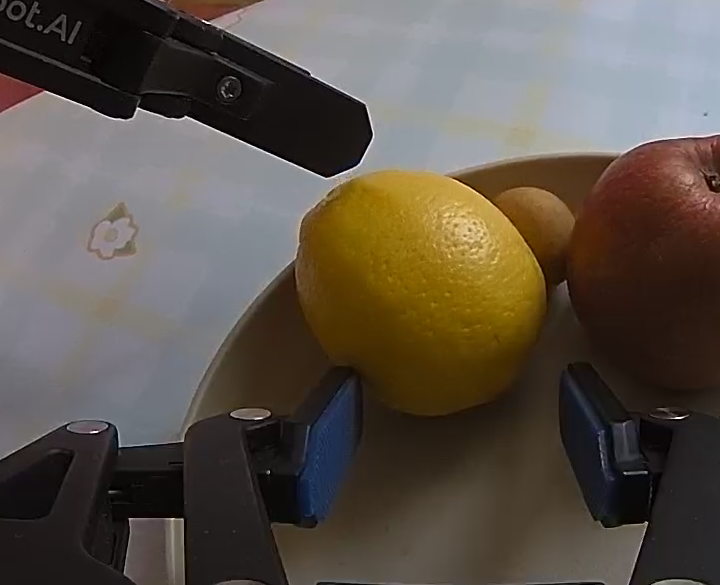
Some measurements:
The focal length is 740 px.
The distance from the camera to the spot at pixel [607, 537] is 17 cm.
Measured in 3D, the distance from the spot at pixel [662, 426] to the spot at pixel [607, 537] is 8 cm.
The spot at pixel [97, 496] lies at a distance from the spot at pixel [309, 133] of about 9 cm.
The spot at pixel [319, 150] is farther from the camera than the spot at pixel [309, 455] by 5 cm.
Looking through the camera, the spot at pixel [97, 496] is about 8 cm away.
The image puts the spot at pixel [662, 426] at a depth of 10 cm.
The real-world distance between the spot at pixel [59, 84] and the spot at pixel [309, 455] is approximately 7 cm.
